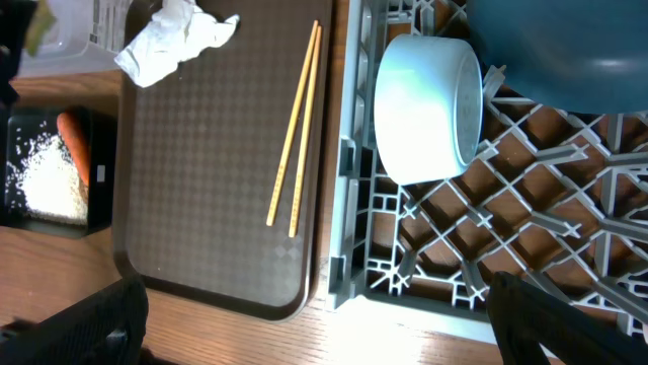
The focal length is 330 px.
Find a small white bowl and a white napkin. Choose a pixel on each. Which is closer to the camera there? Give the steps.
Small white bowl: at (428, 82), depth ≈ 20.7 cm
White napkin: at (183, 30), depth ≈ 40.8 cm
Comparison: 20.7 < 40.8
Closer: small white bowl
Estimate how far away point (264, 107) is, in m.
0.393
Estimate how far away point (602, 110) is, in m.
0.230
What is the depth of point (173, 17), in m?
0.413
